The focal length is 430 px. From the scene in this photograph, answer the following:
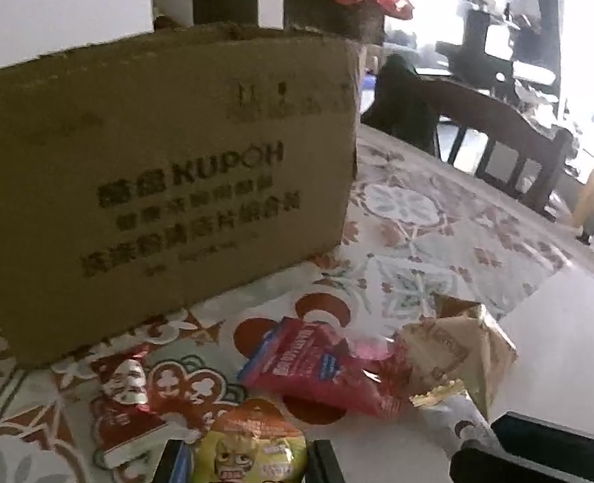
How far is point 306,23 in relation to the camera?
8.066 feet

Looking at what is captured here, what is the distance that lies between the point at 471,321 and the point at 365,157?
31.7cm

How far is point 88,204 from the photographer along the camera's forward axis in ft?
0.579

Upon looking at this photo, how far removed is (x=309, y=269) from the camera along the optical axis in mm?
291

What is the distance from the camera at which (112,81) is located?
0.516 feet

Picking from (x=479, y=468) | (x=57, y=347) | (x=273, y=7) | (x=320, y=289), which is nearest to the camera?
(x=479, y=468)

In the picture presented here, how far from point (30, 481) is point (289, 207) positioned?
20.8 centimetres

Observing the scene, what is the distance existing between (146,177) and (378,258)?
181 mm

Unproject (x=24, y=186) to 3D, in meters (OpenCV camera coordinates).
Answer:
(-0.112, -0.030, 0.153)

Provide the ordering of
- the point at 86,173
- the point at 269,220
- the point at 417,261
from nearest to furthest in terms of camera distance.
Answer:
the point at 86,173
the point at 269,220
the point at 417,261

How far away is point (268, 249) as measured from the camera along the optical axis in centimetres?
26.6

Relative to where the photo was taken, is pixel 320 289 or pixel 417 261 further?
pixel 417 261

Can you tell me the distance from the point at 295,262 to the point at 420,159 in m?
0.280

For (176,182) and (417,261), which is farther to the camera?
(417,261)

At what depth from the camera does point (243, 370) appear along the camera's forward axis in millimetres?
204

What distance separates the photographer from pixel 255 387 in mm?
197

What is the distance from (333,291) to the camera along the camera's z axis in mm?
274

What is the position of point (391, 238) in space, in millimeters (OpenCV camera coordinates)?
(75, -5, 335)

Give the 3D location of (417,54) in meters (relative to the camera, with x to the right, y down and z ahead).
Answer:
(0.965, -1.526, 3.067)

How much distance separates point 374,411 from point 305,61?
176mm

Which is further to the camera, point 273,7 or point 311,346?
point 273,7

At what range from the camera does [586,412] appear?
0.665 feet

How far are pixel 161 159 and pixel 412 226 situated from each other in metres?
0.232
